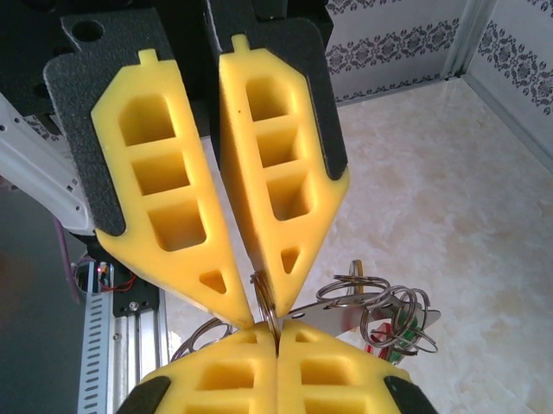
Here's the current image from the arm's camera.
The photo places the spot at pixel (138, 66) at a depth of 73 millimeters.
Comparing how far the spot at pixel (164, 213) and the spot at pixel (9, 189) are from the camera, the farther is the spot at pixel (9, 189).
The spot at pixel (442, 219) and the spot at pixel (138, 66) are 591 millimeters apart.
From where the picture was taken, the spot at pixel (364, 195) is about 616 millimeters away.
